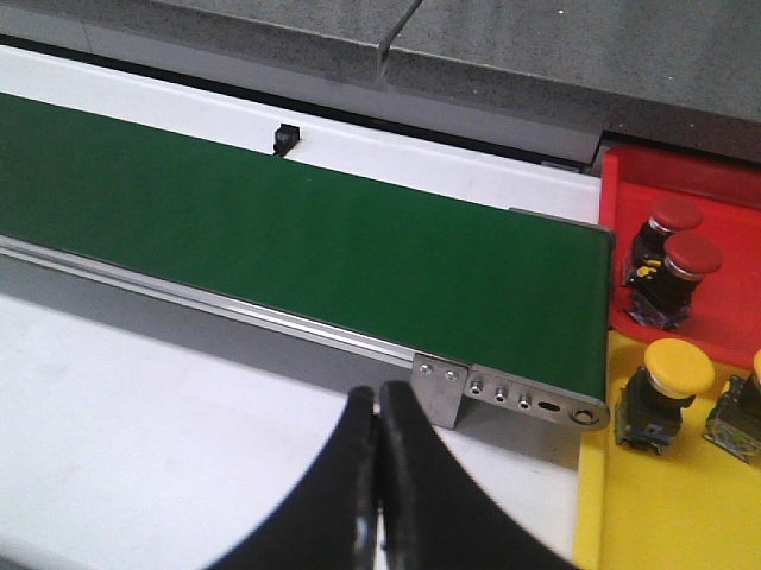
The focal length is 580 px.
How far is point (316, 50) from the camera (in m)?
0.60
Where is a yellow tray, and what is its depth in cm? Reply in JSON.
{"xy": [678, 510], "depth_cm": 35.3}
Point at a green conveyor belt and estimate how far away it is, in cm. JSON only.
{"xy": [501, 290], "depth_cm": 38.3}
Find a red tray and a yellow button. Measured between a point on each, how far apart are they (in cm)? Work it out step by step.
Red tray: at (722, 325), depth ≈ 45.6 cm
Yellow button: at (680, 367), depth ≈ 33.5 cm
Gap across the image ≈ 9.5 cm
Depth gap = 45.6 − 33.5 = 12.1 cm
Straight-line distance = √(gap across the image² + depth gap²) = √(9.5² + 12.1²) = 15.4 cm
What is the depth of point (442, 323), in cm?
36.1
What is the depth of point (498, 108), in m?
0.58
